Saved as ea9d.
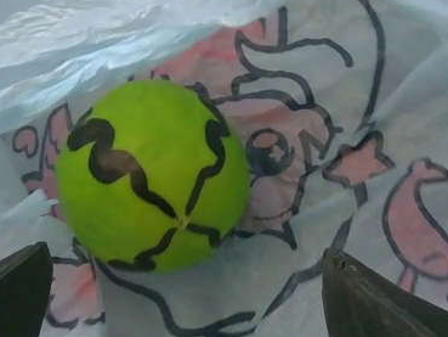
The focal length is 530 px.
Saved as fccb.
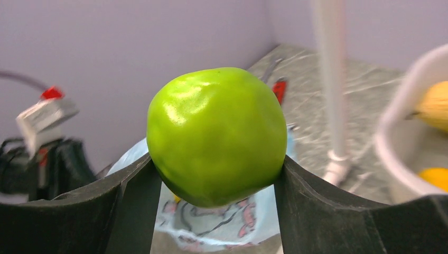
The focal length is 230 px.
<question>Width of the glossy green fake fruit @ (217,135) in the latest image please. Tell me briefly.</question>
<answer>About 6.9 centimeters, judging by the image.</answer>
